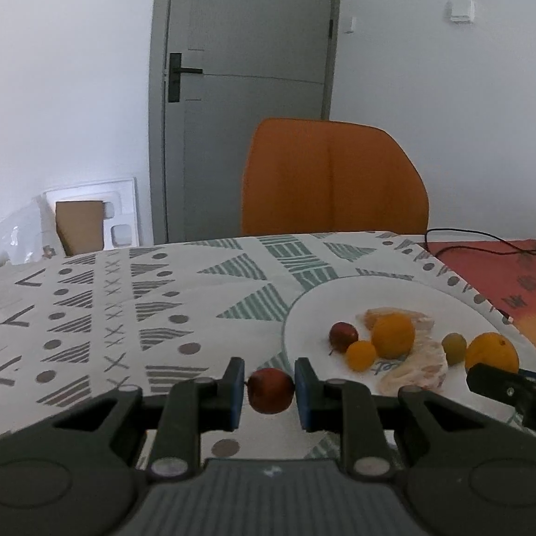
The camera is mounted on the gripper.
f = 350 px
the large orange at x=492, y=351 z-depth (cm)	18.8
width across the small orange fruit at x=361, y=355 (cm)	2.8
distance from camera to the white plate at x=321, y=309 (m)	0.308
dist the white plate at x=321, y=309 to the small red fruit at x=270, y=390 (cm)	18.5
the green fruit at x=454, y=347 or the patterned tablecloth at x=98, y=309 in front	green fruit
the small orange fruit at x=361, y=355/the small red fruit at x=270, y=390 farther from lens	small orange fruit
